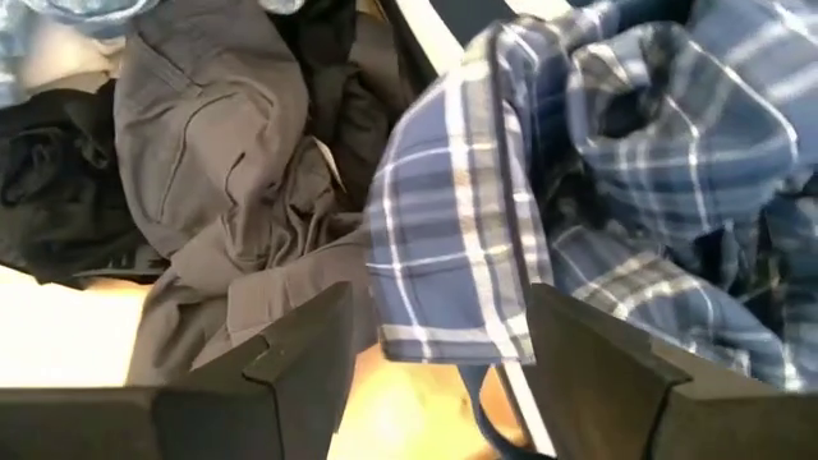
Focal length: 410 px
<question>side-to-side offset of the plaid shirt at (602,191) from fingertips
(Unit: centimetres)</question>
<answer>right 7.0 centimetres</answer>
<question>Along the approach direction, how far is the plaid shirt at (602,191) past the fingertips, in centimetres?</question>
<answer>approximately 7.0 centimetres</answer>
